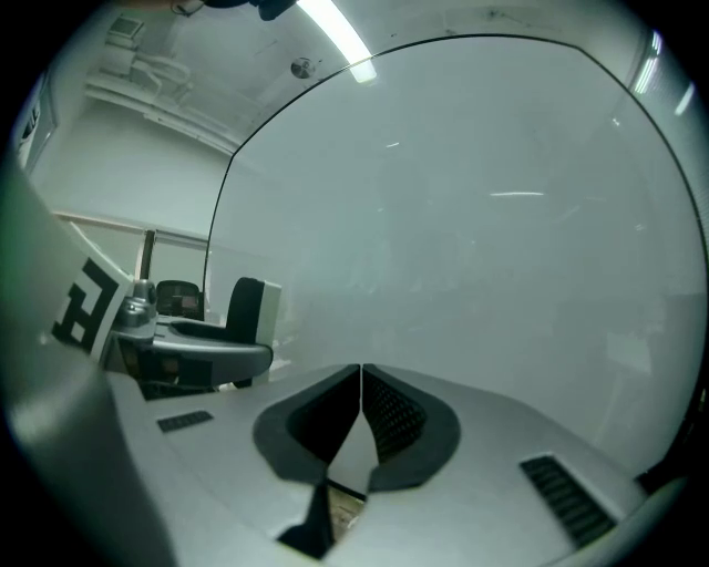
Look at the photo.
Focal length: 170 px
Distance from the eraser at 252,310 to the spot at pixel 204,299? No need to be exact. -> 48 cm
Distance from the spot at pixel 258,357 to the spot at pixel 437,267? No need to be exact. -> 17 cm
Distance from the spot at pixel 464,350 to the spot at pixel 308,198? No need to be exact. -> 25 cm
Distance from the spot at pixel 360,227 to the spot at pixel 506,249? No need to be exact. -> 14 cm
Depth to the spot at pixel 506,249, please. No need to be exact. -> 11 cm
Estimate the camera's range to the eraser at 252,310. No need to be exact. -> 14 cm
